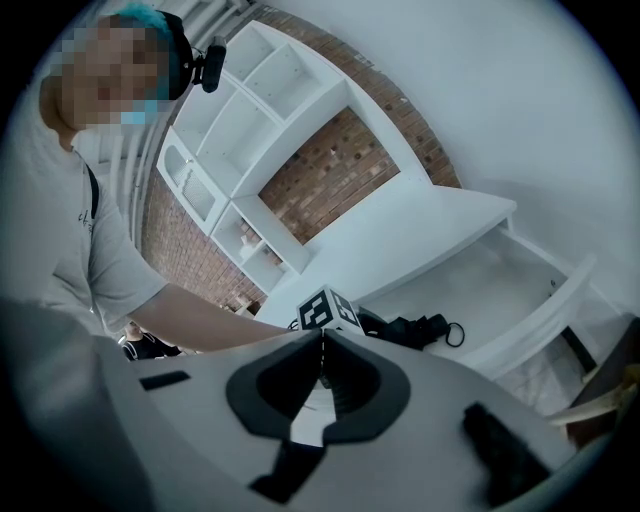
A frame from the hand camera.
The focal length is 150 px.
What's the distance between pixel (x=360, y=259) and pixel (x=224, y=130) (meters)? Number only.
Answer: 0.926
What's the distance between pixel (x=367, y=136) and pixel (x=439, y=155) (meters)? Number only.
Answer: 0.444
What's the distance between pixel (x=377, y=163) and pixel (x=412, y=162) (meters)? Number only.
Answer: 0.316
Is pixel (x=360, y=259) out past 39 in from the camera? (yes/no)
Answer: No.
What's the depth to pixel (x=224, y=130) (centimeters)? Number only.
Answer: 57.9
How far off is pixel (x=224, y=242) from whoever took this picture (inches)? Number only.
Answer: 32.2
